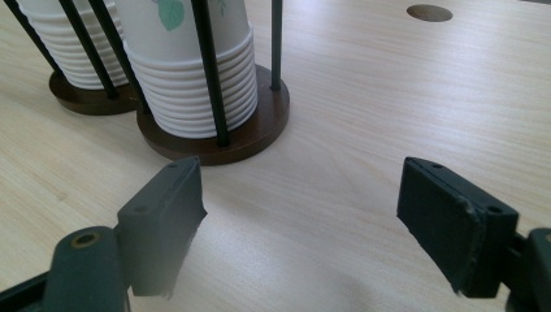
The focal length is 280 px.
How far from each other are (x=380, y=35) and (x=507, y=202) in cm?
20.0

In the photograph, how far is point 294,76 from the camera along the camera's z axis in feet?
0.792

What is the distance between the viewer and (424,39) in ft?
0.918

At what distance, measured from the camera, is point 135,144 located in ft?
0.624

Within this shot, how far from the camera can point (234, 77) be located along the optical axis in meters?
0.158

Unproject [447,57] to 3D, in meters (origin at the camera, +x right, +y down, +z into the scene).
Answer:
(0.158, -0.089, 0.256)

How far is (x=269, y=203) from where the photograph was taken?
0.517 feet

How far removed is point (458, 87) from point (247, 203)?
0.194m

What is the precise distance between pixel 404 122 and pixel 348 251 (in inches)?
4.26

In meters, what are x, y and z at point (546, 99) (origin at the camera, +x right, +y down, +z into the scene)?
(0.206, -0.043, 0.213)

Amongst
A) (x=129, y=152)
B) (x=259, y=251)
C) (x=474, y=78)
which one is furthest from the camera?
(x=474, y=78)

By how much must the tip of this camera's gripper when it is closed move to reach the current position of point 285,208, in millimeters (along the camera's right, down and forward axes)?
(-3, 23, 43)

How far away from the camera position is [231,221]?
0.496 feet

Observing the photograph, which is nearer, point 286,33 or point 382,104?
point 382,104

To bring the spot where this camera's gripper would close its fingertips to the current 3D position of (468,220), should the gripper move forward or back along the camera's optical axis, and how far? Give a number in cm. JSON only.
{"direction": "back", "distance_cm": 4.5}

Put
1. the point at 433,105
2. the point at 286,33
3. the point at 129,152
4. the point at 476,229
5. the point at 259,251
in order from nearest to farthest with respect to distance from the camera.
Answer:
the point at 476,229, the point at 259,251, the point at 129,152, the point at 433,105, the point at 286,33

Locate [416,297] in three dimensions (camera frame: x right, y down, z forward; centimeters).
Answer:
(6.3, 6.3, 12.4)

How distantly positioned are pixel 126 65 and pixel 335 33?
212mm

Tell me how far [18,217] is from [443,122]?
10.67 inches

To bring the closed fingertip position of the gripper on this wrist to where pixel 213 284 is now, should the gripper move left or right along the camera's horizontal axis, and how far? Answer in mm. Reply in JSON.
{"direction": "left", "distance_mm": 37}

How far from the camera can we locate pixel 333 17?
1.048 ft

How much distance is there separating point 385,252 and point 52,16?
23.7 cm

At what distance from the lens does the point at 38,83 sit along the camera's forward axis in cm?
24.3

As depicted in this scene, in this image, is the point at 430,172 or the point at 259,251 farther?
the point at 259,251

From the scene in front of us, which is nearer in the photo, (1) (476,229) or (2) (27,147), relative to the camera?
(1) (476,229)

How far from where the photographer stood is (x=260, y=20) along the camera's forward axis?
321 millimetres

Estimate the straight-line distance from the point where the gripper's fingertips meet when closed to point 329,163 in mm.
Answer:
68
